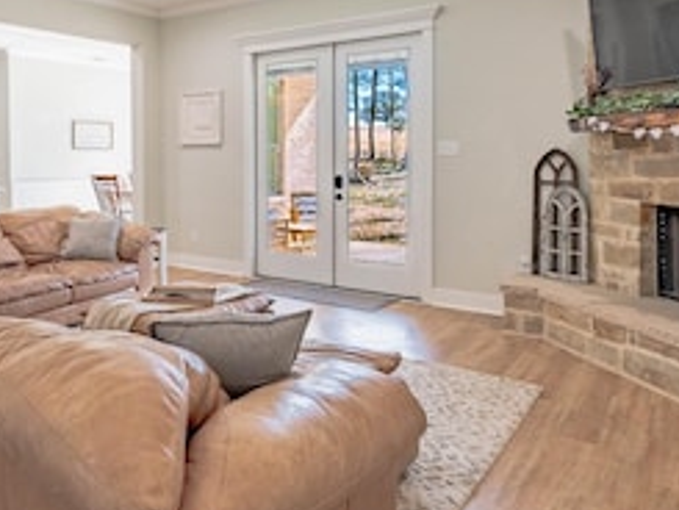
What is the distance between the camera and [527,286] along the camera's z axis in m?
4.77

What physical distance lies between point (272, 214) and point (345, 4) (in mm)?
2128

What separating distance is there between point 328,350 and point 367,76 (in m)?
3.54

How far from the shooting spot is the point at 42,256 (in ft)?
14.6

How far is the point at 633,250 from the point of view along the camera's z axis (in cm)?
458

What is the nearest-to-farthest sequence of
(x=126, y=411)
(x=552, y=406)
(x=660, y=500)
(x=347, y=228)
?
(x=126, y=411) → (x=660, y=500) → (x=552, y=406) → (x=347, y=228)

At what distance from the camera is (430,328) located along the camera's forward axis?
491cm

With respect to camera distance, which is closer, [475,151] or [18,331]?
[18,331]

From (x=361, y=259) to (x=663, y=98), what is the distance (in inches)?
108

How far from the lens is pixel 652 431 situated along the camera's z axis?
3.40m

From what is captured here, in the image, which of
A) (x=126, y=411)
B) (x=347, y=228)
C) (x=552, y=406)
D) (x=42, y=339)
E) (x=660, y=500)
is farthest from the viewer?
(x=347, y=228)

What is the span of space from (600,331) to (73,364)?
3593mm

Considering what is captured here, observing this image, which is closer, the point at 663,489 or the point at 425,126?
the point at 663,489

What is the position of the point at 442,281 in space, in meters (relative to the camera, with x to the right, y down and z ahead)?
(0.74, 0.16, 5.61)

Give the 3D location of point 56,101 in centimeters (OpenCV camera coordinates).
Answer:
(-449, -243, 904)

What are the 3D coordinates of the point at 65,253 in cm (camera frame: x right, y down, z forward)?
(-212, -2, 454)

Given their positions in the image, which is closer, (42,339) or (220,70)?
(42,339)

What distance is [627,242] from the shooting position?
461cm

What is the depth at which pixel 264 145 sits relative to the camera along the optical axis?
625 centimetres

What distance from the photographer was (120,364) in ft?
4.02

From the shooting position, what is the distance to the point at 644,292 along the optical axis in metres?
4.58

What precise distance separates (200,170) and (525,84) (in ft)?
10.7

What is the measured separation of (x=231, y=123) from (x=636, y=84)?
3.56m
